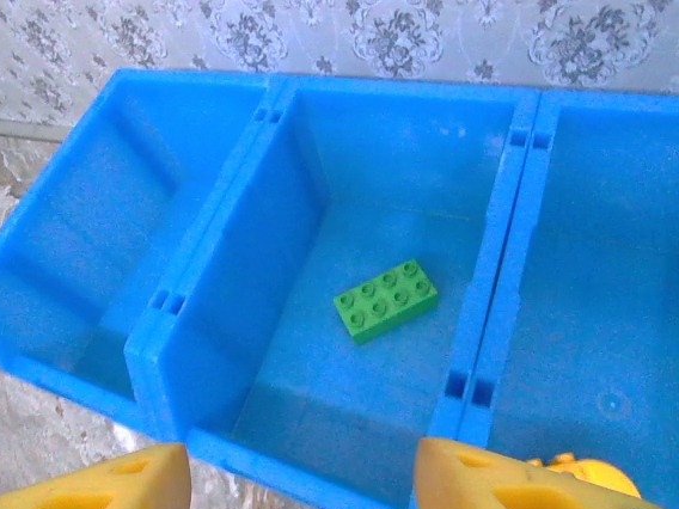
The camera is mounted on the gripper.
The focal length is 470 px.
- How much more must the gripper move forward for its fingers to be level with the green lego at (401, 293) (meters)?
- Approximately 0.209 m
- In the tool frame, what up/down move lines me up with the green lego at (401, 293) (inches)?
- 2.5 in down
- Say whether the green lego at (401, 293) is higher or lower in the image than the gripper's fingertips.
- Higher
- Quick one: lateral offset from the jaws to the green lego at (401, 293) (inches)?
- 2.7 in to the right
